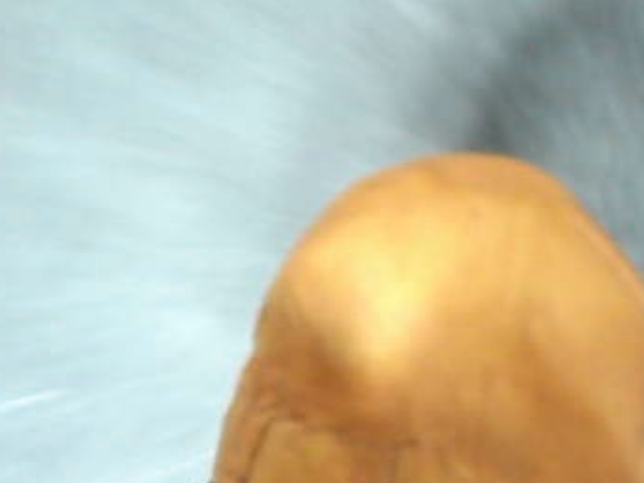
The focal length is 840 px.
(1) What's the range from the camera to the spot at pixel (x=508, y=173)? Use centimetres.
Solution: 9.2 centimetres
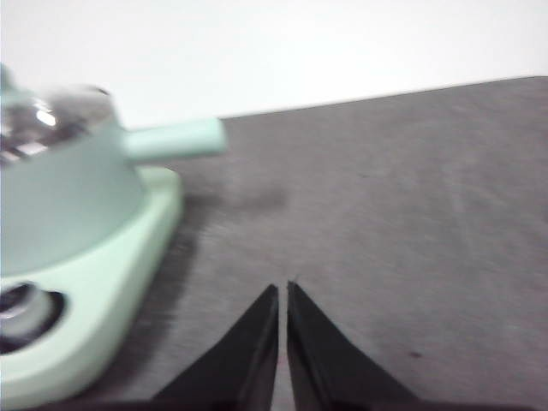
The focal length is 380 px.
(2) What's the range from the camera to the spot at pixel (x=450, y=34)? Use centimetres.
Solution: 64.0 centimetres
